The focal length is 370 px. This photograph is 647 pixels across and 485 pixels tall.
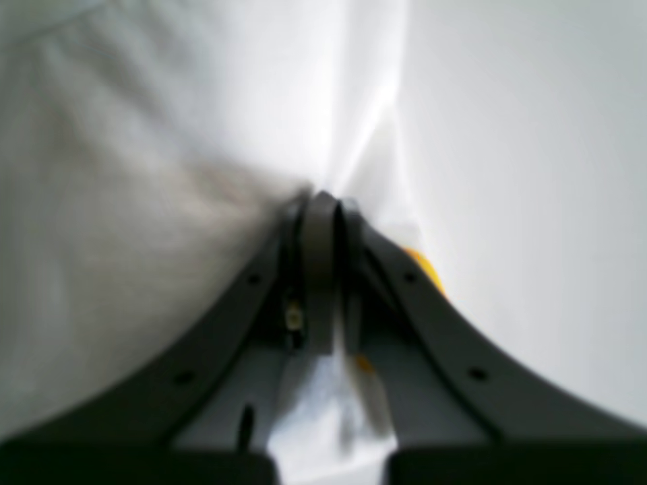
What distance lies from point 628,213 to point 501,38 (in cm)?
7.5

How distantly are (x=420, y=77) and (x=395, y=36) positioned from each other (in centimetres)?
1.8

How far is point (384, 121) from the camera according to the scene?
12.9 cm

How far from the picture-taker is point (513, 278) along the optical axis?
121mm

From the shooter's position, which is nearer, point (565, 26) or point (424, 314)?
point (424, 314)

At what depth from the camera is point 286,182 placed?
0.407 ft

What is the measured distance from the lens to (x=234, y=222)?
126mm

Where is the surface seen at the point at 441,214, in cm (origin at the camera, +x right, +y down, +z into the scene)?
(4.1, -1.0, 12.7)

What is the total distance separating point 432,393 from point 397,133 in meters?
0.093

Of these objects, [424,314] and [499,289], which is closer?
[424,314]

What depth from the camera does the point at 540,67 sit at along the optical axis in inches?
5.08

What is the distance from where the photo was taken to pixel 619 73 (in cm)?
12.5

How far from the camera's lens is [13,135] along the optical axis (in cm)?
13.0

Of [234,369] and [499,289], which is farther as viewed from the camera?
[499,289]

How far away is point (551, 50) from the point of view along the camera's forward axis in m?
0.129

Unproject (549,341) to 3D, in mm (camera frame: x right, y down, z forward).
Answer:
(73, 32, 117)

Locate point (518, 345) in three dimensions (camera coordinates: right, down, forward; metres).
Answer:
(0.063, 0.033, 0.118)

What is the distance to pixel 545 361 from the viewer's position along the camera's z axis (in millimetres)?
116

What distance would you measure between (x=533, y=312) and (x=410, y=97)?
0.280 ft

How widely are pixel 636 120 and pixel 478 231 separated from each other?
0.066 meters

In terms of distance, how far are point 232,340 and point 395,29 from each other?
0.415 feet
